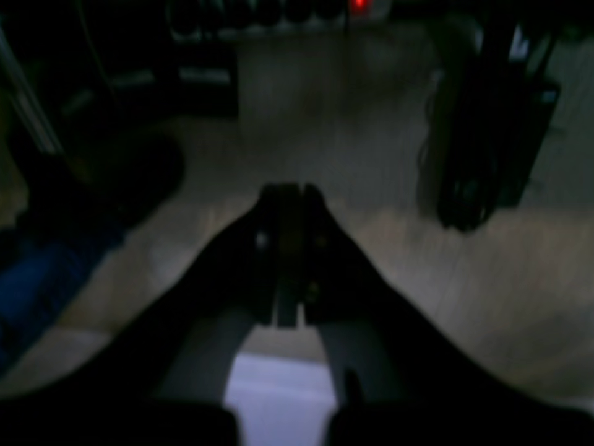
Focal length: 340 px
which one is more distant the surface at <589, 99> or the surface at <585, 251> The surface at <585, 251>
From where this photo was taken, how far away is the surface at <572, 209> (centimeters)? ~43.6 centimeters
What's the as-the-crow-flies distance from the surface at <572, 209> to the surface at <586, 234> (centimeters)? ~4.9 centimeters
Of the two, the surface at <586, 234> and the surface at <588, 151>, which is closest to the camera? The surface at <588, 151>
From the camera's point of view, is the surface at <588, 269> more than 87 centimeters away? (Y/N) N
please estimate depth for the surface at <593, 191>
Use centimeters. ~41.8 centimeters
What is the true 3D distance from the surface at <589, 99> to the surface at <588, 269> (centimeters)? ~25.3 centimeters
Estimate, in the real 3D scene, the distance from the surface at <588, 151> to the surface at <585, 251>. Use centimeters. ~15.6 centimeters
